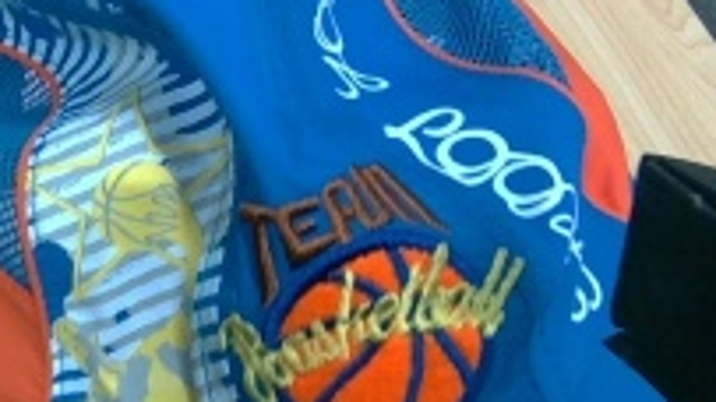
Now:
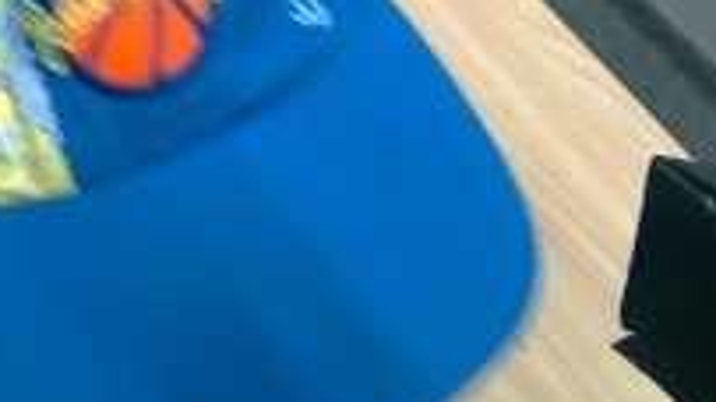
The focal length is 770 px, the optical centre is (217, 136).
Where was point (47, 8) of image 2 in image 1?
[268, 340]
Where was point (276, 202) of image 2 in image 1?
out of view
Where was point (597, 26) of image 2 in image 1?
out of view
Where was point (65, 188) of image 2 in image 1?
out of view
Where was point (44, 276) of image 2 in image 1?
out of view
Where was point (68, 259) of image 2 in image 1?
out of view
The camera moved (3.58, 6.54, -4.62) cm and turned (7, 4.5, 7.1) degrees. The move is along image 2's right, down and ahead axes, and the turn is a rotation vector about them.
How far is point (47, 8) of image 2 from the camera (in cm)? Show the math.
Match in image 1: (268, 340)
Lens distortion: small
Without the rotation = (268, 340) rotated by (-7, -4.5, -7.1) degrees = (240, 439)
Shift in y = 439 − 8 = 431 px
Pixels from centre = 439 − 136 = 303 px
Depth = (focal length × move down − pixels from centre × move ahead) / shift = (770 × 6.54 − 303 × (-4.62)) / 431 = (5035.8 − (-1399.86)) / 431 = 6435.66 / 431 = 14.9 cm
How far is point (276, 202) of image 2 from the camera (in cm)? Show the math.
Match in image 1: out of view, so can't triangulate
Depth by eye ≈ 15.8 cm
